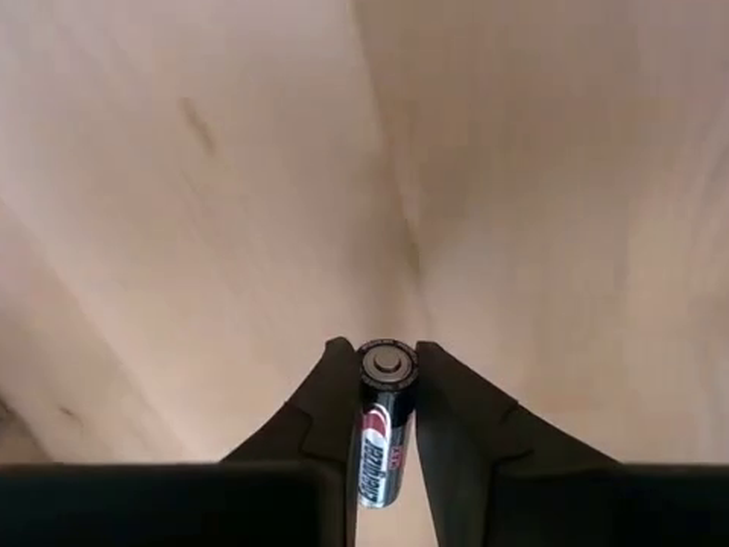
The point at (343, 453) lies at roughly 6 centimetres from the camera.
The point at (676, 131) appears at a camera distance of 10 centimetres.
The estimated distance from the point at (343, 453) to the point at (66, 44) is 9 centimetres.
